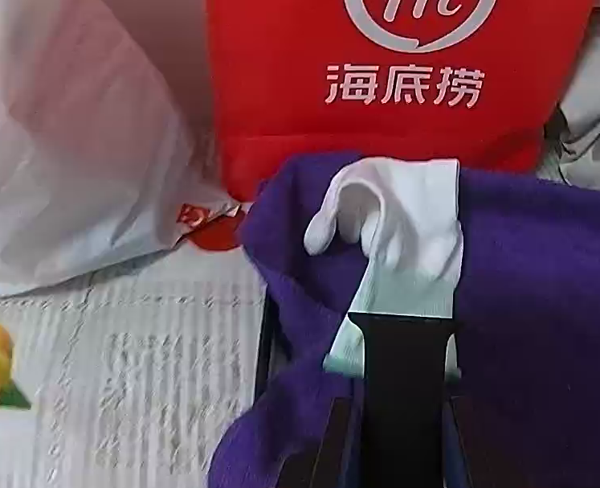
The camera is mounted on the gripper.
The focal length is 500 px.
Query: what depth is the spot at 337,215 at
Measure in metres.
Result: 0.28 metres.
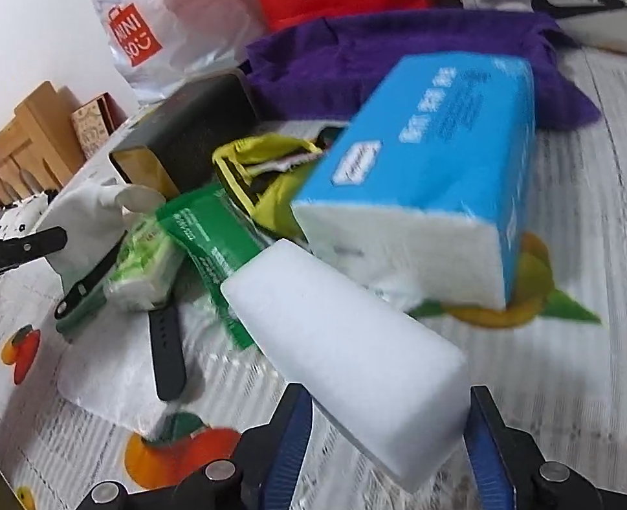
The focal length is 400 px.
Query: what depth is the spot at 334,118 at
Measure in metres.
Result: 0.33 metres.
